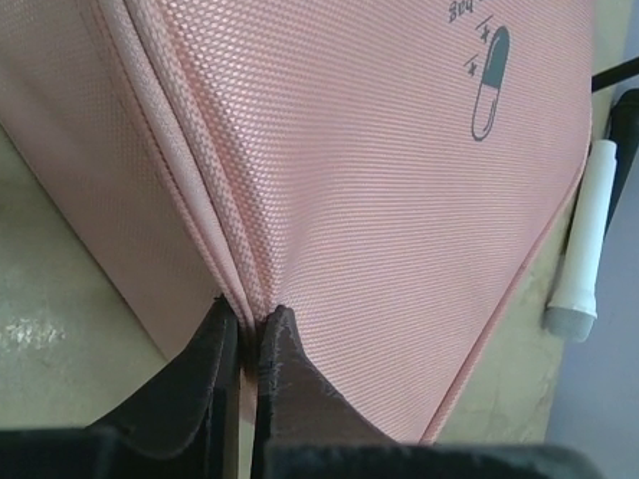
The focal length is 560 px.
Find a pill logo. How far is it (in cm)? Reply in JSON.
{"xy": [497, 58], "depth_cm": 19.5}
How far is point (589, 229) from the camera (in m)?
0.619
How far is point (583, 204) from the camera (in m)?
0.632
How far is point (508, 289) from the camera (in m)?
0.243
